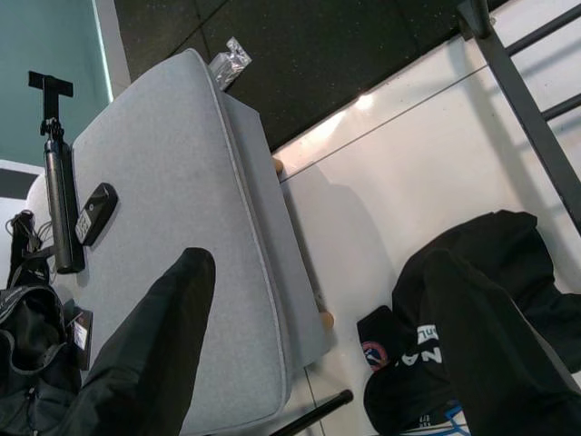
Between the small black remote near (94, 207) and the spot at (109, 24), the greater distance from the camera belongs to the spot at (109, 24).
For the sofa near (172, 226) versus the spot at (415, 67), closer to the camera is the sofa near (172, 226).
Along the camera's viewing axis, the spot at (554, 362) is 6.3 centimeters out.
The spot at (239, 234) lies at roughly 40.0 centimeters from the camera.
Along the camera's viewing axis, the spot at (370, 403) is 62.0 centimeters out.
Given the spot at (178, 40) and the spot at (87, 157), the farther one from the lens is the spot at (178, 40).
